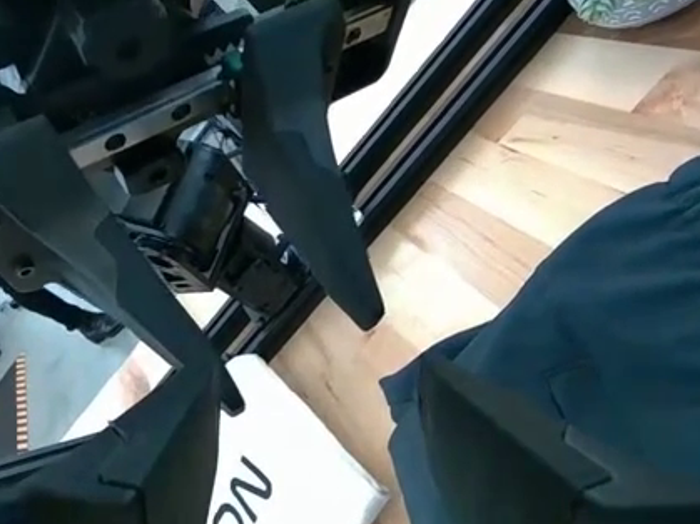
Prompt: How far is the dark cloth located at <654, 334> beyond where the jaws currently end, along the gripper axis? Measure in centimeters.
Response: roughly 7.0 centimeters

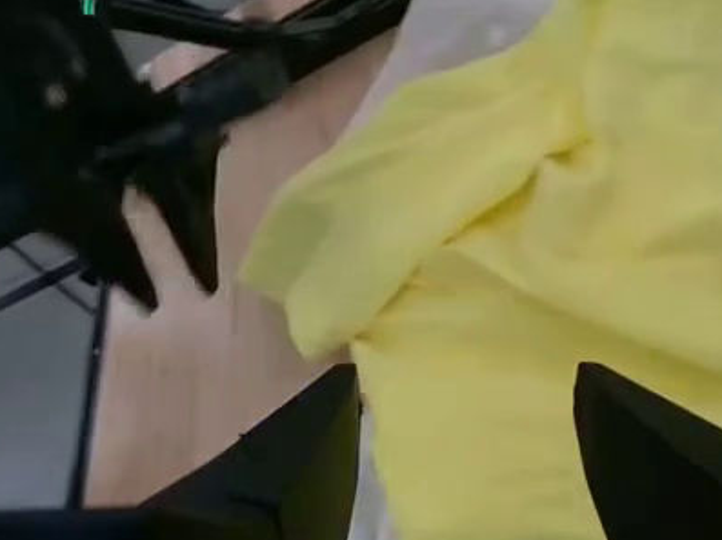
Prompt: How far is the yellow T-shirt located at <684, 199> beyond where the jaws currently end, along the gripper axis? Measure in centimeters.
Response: roughly 18.4 centimeters

